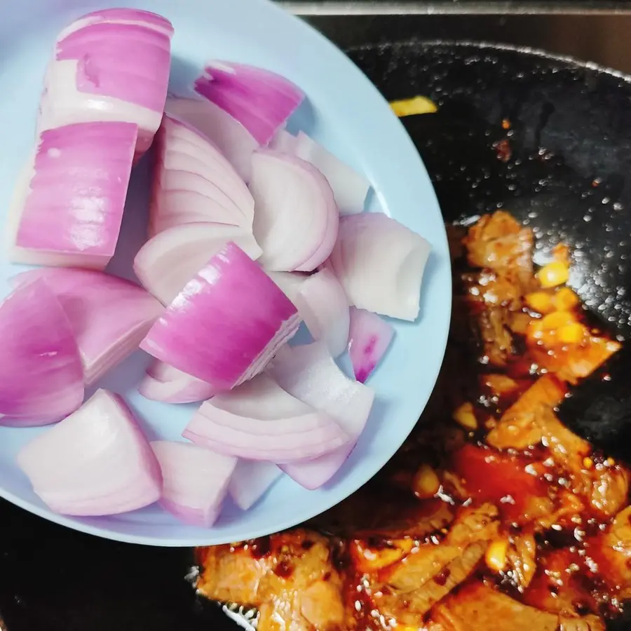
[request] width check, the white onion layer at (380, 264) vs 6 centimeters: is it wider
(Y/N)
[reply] N.
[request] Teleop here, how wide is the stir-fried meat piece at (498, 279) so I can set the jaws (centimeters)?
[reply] ~2.3 centimeters.
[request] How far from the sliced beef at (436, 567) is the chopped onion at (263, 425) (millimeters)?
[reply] ~84 millimeters.
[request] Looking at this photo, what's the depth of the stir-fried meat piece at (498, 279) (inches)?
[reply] ~13.0 inches.
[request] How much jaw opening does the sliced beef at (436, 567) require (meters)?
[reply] ~0.016 meters.
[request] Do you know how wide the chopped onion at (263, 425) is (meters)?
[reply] ~0.022 meters.
